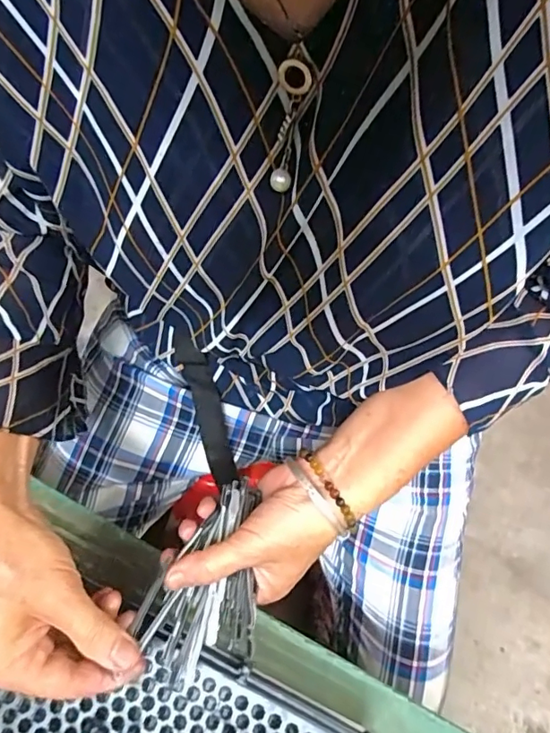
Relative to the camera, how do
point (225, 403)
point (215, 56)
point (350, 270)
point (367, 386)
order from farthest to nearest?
1. point (225, 403)
2. point (367, 386)
3. point (350, 270)
4. point (215, 56)

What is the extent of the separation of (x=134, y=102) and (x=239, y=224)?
74 millimetres

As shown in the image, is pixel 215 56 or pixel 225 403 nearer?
pixel 215 56

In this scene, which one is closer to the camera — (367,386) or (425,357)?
(425,357)

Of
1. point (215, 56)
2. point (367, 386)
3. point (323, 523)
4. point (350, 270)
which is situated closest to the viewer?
point (215, 56)

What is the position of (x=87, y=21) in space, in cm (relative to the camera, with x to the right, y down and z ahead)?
(-7.7, -14.2, 20.5)

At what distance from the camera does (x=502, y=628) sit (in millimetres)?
953

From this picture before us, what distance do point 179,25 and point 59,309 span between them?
0.222 metres

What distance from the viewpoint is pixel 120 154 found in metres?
0.252

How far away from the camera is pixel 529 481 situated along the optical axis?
40.56 inches

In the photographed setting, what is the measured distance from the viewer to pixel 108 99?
0.231 meters

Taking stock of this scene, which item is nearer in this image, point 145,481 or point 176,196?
point 176,196

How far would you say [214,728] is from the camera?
313 mm

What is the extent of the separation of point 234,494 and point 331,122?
9.28 inches

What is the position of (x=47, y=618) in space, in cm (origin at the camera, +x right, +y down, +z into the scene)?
(-12.2, 13.6, 26.8)

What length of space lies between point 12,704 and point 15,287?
27.0 centimetres

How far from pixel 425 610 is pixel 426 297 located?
0.347 m

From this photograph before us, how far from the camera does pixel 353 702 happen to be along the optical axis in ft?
1.232

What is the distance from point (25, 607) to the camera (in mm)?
261

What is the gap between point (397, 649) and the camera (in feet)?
1.533

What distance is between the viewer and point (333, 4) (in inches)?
7.13

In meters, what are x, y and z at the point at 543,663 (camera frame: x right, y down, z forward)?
(0.492, 0.545, 0.914)

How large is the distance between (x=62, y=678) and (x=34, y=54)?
0.310m
